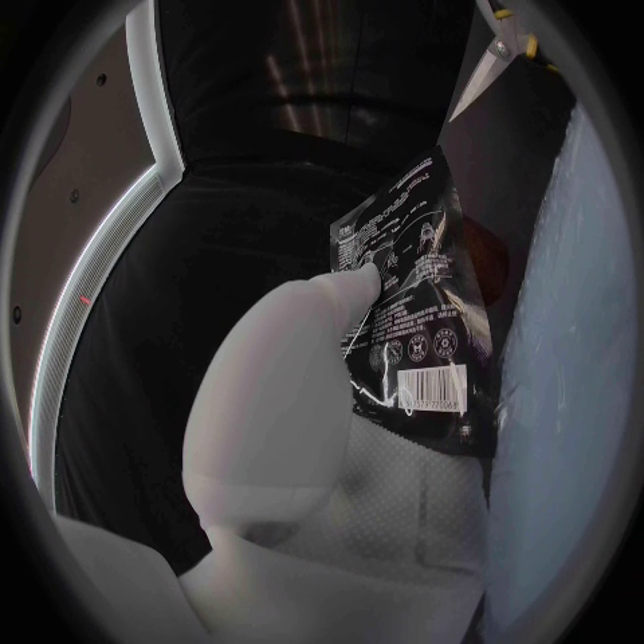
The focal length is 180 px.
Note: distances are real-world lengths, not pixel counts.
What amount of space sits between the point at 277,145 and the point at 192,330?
886 millimetres

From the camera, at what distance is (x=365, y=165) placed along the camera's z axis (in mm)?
846

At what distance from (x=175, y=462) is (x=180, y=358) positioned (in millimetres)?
289

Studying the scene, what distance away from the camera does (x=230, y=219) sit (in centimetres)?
79.8

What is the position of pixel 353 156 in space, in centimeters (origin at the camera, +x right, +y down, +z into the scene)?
(16.2, -71.8, 81.9)

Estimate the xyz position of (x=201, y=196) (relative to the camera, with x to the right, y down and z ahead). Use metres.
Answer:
(-0.748, -0.621, 0.871)

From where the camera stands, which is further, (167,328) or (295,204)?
(295,204)

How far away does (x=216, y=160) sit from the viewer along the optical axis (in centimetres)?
88.5

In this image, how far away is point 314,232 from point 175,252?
27.84 inches

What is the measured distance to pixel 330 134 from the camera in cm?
74.7

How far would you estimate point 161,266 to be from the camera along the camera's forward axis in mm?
672

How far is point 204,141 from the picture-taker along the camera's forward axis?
76.8 centimetres

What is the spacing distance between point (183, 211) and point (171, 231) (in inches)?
5.50

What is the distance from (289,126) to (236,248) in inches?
23.44

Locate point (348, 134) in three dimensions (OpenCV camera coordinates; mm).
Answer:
(125, -764, 733)

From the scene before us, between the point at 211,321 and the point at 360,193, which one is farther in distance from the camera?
the point at 360,193

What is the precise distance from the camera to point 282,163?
886 mm

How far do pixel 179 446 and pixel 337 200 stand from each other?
109.4cm

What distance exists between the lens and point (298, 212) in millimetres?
833

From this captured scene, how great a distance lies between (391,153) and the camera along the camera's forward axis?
2.486 feet

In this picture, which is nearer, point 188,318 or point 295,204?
point 188,318
